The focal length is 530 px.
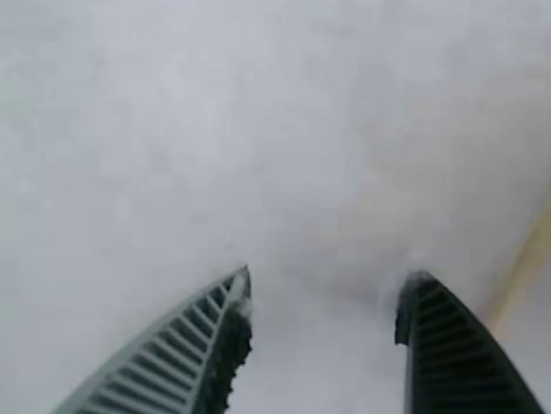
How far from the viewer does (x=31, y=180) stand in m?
0.14

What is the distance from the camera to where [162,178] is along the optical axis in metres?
0.14

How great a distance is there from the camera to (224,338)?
0.12 metres

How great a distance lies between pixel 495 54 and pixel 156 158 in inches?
3.27

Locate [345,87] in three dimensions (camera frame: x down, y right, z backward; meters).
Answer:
(-0.027, 0.016, -0.120)

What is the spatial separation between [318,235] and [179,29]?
61mm

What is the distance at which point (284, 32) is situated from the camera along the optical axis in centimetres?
11.8

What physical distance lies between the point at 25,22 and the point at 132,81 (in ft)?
0.10

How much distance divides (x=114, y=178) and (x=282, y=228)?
4.6 centimetres

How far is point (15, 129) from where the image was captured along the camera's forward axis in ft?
0.45

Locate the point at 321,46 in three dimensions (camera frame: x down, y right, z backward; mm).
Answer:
(-35, 10, -115)

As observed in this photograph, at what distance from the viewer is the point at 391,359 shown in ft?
0.47

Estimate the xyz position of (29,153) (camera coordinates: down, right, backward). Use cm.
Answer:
(-1.4, -6.5, -14.0)

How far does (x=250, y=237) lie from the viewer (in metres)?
0.14

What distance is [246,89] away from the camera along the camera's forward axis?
0.418ft

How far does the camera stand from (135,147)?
5.33 inches

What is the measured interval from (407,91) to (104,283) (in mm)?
94

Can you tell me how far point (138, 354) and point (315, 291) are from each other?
49 mm
